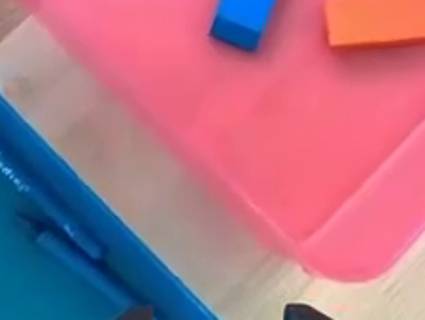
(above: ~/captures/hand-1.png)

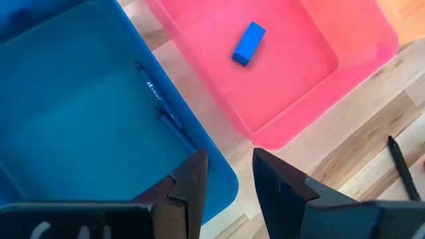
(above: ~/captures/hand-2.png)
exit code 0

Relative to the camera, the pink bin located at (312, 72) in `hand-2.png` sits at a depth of 27.1 centimetres.
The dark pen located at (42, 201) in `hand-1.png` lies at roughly 22.9 centimetres from the camera.
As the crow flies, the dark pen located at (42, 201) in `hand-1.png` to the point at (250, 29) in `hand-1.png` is 10.5 centimetres.
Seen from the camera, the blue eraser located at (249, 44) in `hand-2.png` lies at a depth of 24.8 centimetres.
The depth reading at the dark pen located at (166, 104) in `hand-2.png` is 23.1 centimetres.
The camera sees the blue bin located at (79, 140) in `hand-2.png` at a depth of 22.0 centimetres.
